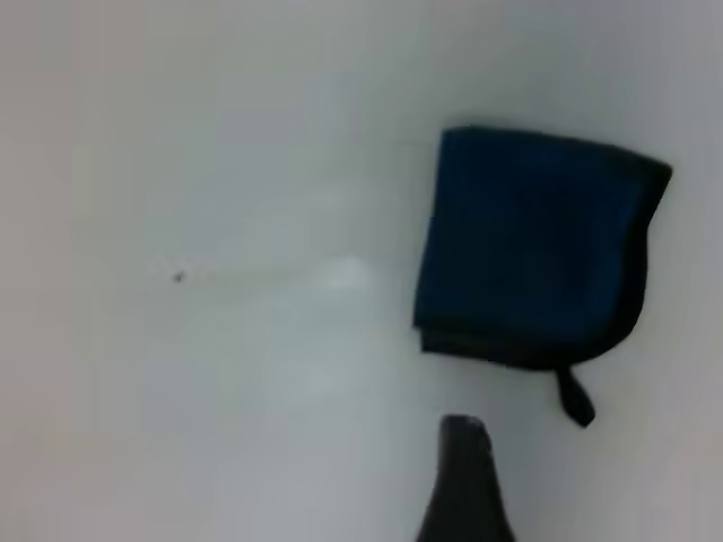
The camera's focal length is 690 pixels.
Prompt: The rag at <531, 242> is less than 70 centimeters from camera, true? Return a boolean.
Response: true

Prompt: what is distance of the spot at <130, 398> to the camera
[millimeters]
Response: 374 millimeters

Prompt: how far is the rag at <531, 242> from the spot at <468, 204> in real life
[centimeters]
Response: 3.7 centimeters

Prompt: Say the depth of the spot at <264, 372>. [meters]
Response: 0.372 meters

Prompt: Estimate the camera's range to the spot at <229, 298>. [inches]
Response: 14.3 inches

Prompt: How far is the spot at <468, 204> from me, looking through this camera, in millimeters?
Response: 353 millimeters

